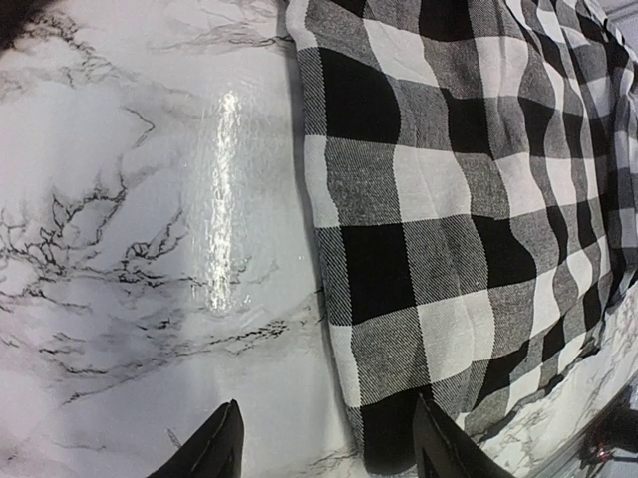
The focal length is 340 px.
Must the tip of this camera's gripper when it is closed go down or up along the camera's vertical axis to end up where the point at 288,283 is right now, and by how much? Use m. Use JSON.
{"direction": "up", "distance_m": 0.038}

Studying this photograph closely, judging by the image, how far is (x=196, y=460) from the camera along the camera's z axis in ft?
0.198

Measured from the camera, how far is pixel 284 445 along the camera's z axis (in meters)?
0.132

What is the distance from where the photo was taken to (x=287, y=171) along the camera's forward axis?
13.5cm

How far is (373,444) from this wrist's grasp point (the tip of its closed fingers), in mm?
61

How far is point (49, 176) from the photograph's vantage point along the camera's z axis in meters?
0.095

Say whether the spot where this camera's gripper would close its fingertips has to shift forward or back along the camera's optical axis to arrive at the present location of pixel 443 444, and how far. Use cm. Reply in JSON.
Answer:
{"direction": "back", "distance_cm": 2.7}

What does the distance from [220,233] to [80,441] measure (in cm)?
10.8

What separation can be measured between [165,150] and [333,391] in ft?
0.407

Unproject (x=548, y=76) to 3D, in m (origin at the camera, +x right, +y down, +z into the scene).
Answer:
(0.157, -0.119, 0.180)

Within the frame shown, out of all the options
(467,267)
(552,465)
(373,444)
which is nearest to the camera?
(373,444)

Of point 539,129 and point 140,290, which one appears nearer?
point 140,290

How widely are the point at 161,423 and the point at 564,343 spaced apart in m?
0.279

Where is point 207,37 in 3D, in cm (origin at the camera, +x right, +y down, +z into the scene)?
(-5.1, -9.0, 12.0)

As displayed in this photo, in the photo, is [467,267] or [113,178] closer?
[113,178]

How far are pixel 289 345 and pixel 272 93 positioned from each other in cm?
10.6

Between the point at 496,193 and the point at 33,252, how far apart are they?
223 mm

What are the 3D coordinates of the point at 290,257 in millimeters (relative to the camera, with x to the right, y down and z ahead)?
(-14, 5, 135)

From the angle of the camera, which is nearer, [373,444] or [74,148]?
[74,148]

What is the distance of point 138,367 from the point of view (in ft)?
0.358

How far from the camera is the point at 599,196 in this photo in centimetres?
25.8

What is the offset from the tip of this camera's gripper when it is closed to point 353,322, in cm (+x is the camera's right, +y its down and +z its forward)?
(1.1, -2.1, 4.6)

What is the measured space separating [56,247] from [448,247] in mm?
170

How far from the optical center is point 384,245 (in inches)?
5.83

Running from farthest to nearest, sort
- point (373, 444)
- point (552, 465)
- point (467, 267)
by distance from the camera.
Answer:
point (552, 465) → point (467, 267) → point (373, 444)

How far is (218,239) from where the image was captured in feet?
0.406

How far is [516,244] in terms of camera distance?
168 millimetres
